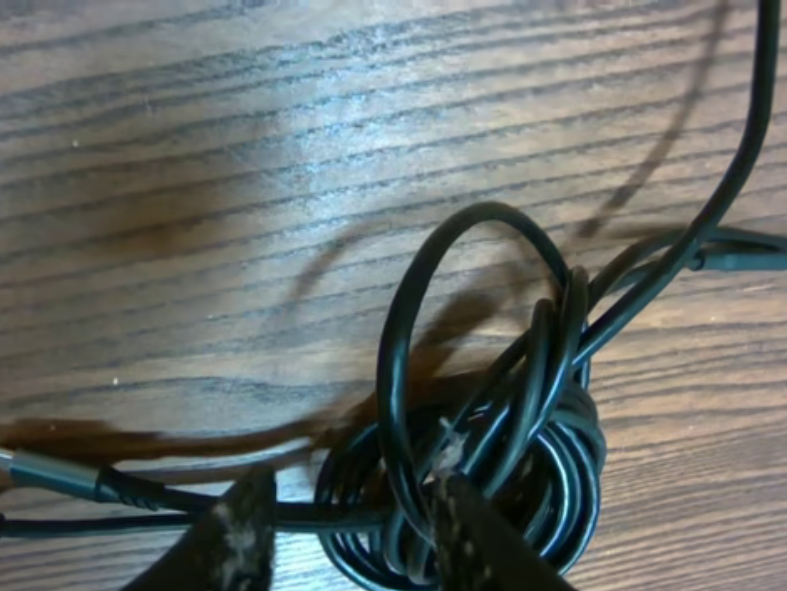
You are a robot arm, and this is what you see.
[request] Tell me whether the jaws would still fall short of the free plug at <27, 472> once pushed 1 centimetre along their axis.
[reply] yes
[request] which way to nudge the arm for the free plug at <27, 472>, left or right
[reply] left
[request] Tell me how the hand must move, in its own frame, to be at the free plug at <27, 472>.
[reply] left by 81 mm; down by 23 mm; forward by 29 mm
